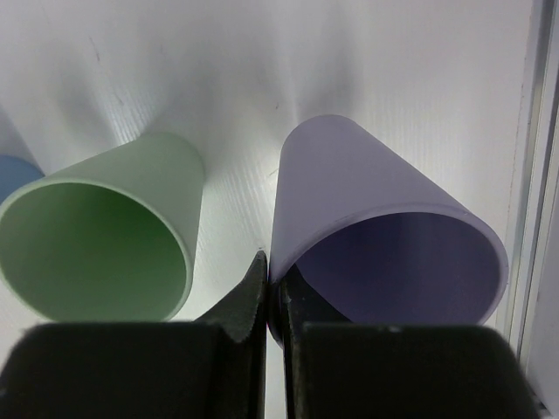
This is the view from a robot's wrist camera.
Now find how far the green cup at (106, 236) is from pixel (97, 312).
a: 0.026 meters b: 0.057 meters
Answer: b
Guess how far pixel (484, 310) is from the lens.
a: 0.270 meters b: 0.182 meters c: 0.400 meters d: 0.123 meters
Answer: d
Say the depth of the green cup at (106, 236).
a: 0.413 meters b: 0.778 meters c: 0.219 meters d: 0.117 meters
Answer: c
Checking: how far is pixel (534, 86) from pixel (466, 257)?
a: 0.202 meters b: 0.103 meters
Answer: a
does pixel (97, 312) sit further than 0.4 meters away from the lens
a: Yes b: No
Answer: b
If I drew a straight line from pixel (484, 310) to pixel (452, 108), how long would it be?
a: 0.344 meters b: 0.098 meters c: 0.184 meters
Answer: c
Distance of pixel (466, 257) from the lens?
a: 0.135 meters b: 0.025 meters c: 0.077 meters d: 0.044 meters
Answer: a
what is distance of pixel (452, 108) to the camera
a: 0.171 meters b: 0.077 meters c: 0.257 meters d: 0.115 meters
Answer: c
